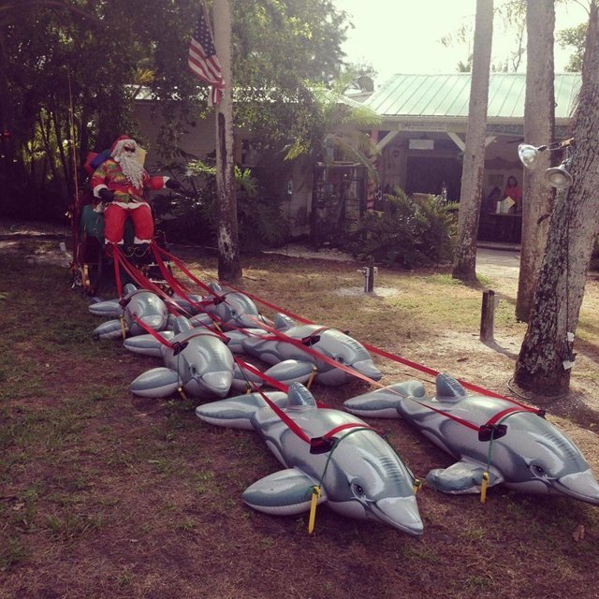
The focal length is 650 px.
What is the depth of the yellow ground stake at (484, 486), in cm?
379.1
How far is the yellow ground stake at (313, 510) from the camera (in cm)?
340.6
